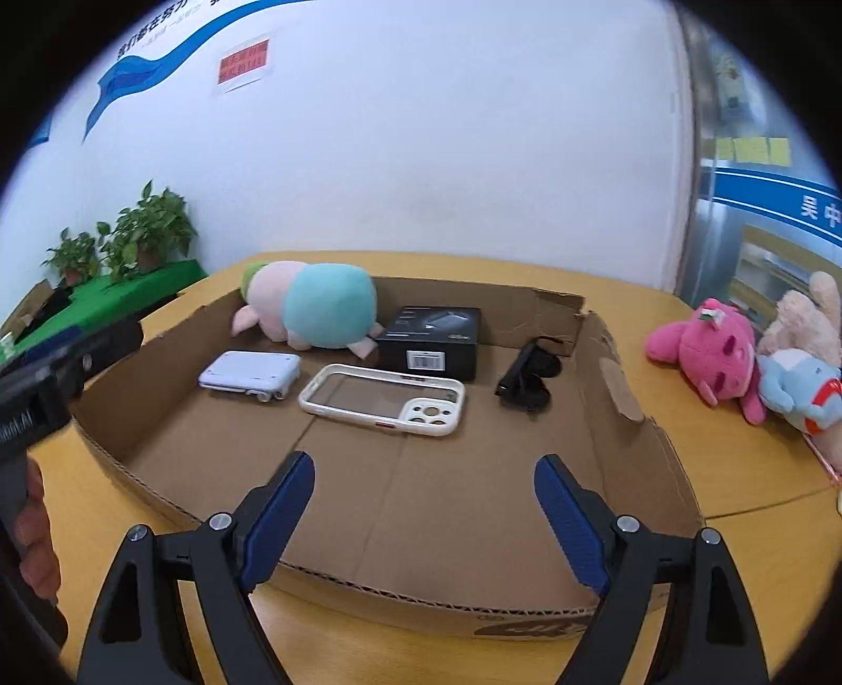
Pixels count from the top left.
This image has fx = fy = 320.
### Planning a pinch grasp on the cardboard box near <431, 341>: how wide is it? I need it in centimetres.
Best guess: 9.8 cm.

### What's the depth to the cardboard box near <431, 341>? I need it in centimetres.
Depth: 31.1 cm.

